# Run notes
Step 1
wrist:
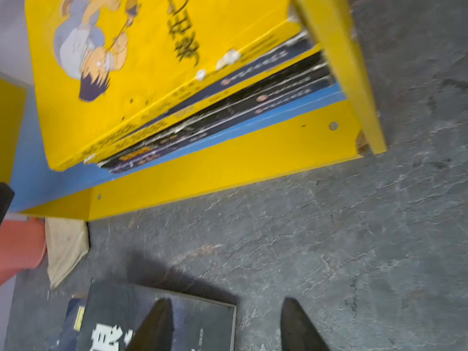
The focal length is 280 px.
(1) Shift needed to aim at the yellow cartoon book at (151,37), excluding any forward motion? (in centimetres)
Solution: left: 4.2, then up: 7.2
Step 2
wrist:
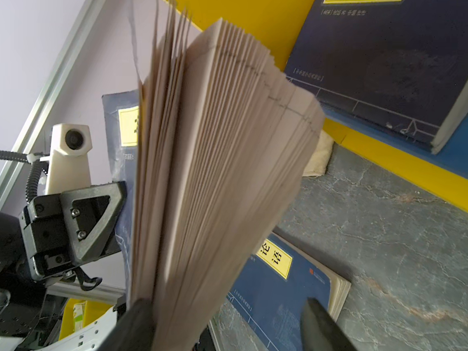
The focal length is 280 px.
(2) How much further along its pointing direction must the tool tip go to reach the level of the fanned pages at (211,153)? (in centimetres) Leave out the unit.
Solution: 2.7
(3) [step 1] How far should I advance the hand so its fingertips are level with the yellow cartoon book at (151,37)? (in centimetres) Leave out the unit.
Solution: 11.8
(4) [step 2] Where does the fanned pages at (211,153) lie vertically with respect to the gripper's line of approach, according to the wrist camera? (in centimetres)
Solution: up: 4.4
